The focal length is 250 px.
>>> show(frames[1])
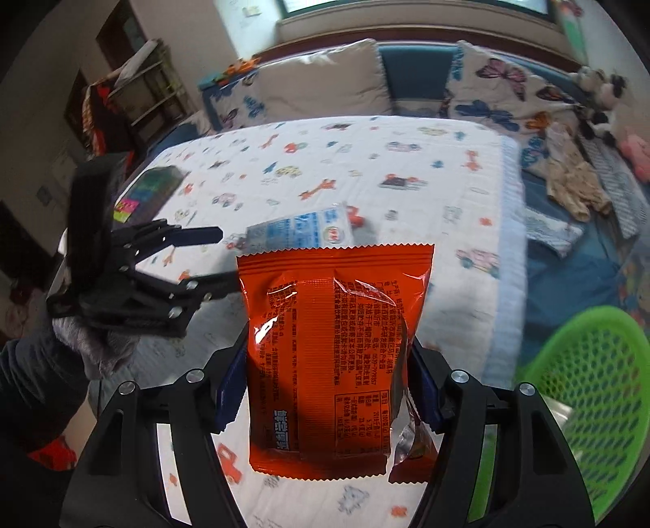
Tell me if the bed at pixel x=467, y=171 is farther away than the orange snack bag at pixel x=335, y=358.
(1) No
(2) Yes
2
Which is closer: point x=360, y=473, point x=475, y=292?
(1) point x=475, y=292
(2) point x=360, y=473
2
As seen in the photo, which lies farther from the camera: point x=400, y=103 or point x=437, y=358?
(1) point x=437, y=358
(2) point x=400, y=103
2
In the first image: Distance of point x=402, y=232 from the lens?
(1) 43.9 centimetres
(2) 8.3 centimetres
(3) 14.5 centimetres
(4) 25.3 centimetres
4
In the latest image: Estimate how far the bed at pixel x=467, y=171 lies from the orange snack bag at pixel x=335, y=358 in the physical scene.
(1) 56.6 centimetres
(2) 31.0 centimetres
2
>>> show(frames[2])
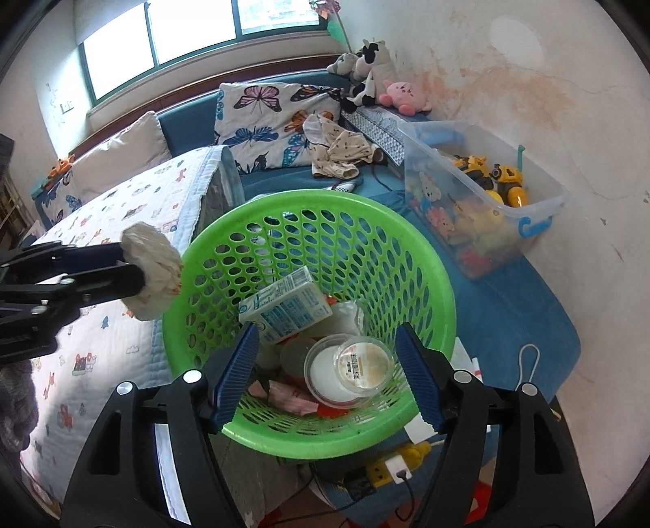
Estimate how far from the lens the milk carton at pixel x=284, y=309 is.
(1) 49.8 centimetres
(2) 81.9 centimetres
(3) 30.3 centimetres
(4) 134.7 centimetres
3
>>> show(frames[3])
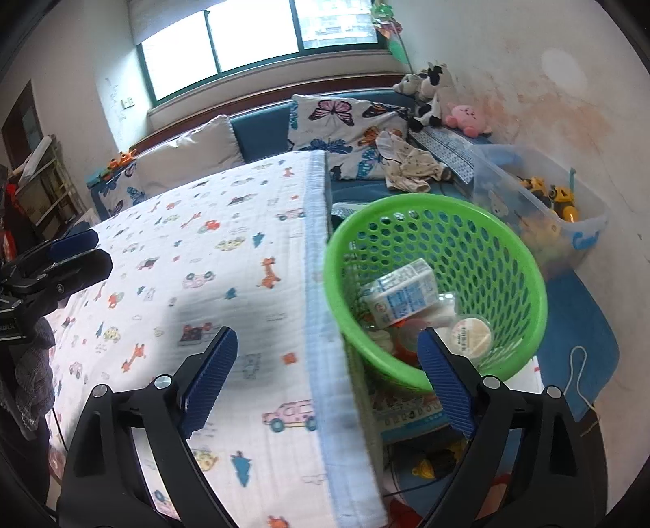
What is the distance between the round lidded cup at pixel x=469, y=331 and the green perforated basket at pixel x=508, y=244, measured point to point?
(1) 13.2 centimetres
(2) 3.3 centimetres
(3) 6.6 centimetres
1
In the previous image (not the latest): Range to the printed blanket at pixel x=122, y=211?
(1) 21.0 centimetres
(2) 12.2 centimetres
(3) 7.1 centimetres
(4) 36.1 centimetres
4
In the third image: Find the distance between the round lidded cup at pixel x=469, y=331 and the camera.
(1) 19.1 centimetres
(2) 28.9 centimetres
2
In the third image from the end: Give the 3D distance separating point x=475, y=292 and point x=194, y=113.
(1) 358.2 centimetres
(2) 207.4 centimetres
2
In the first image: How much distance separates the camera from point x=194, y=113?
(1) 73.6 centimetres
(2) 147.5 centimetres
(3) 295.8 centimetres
2
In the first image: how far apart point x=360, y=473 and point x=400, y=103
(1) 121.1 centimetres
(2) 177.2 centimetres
1
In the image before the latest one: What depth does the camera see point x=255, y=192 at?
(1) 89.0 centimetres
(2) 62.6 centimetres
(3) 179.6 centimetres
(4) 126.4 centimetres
1
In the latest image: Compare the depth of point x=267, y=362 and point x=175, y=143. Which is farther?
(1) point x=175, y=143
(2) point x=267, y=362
1
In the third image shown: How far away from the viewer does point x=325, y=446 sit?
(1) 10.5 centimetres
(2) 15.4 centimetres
2
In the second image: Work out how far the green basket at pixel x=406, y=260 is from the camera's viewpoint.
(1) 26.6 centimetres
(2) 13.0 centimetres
1
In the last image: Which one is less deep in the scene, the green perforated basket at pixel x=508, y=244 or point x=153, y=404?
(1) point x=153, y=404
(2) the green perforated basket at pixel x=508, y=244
1
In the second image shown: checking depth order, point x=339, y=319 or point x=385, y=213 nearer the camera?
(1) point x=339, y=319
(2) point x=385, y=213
2
